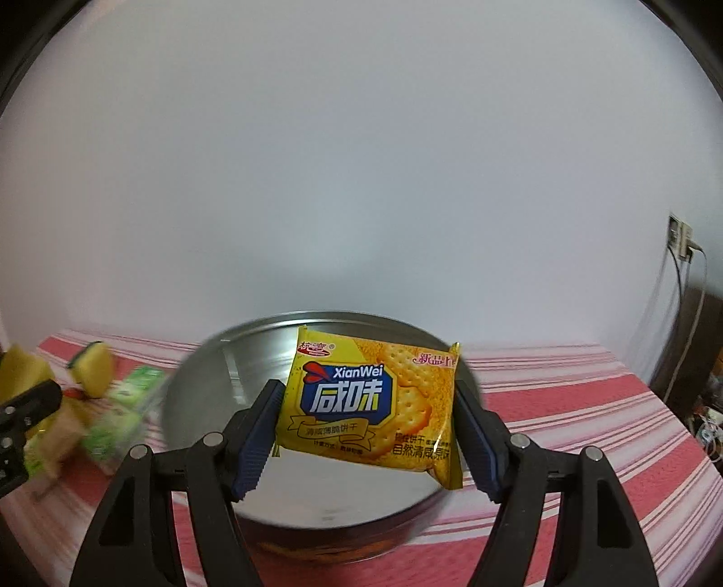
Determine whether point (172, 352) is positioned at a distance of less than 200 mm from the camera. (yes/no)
No
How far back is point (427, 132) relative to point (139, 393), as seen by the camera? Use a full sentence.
Compared with point (139, 393), point (427, 132) is farther from the lens by 35 mm.
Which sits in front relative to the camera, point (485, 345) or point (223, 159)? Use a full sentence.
Of point (223, 159) and point (485, 345), the one nearer the lens is point (223, 159).
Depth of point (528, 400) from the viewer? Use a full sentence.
Looking through the camera, point (528, 400) is about 269 mm away.
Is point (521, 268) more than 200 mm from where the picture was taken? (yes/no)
Yes
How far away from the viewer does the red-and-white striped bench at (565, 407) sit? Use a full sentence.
The z-distance from the camera to the red-and-white striped bench at (565, 407) is 251 mm.
